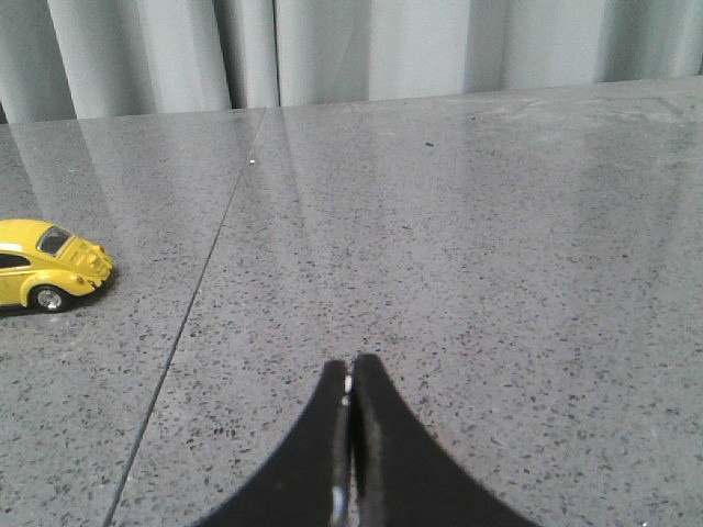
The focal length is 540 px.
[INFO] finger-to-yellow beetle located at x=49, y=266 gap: 22.7 cm
